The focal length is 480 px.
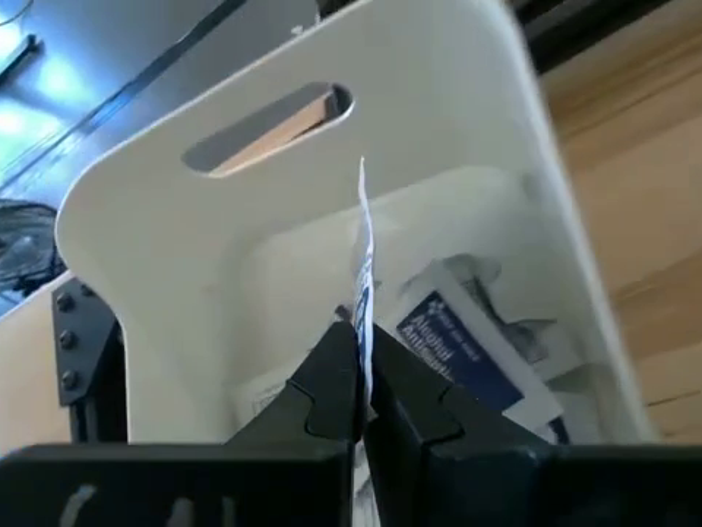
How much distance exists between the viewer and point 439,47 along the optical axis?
0.393 feet

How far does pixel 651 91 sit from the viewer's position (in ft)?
0.478

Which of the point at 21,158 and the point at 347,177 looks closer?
the point at 347,177

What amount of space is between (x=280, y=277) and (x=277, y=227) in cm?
1.9

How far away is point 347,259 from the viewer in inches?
6.70

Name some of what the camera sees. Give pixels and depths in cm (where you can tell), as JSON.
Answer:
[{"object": "blue-marked packet", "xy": [461, 352], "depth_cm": 14.4}, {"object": "thin white packet", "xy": [361, 242]}]

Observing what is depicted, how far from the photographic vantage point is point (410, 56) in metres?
0.121

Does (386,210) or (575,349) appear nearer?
(575,349)

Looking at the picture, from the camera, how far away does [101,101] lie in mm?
1860

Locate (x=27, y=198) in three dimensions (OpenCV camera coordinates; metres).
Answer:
(-1.440, -0.290, 1.997)

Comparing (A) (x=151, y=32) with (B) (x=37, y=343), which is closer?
(B) (x=37, y=343)

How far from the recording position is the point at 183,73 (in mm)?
1651

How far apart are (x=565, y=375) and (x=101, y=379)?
0.189 m

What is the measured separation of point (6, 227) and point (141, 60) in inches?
31.65

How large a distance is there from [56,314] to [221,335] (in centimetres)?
10.6

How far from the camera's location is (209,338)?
0.179 metres

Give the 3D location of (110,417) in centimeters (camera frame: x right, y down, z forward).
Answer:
(-11.0, 7.0, 20.7)

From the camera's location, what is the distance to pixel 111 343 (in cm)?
20.6
